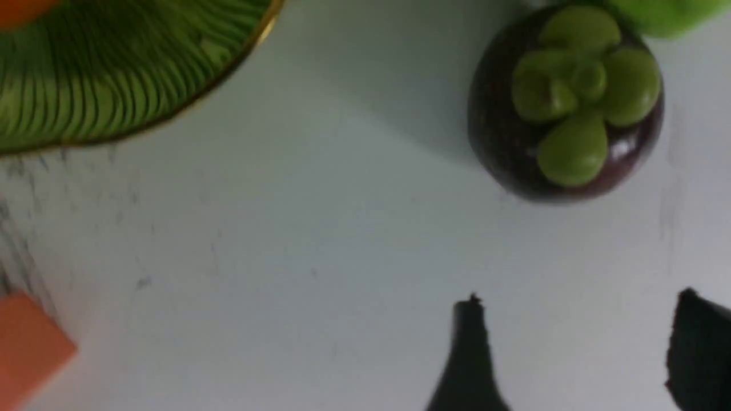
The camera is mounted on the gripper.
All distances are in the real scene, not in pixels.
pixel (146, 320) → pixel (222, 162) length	8 cm
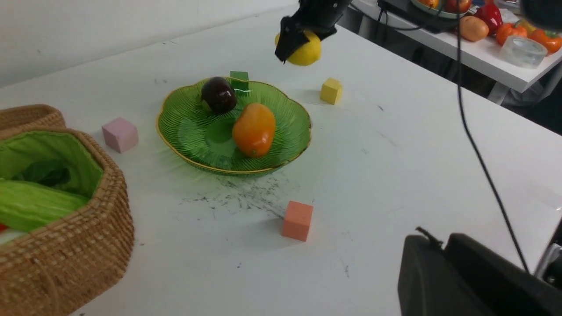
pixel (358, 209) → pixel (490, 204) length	22 cm
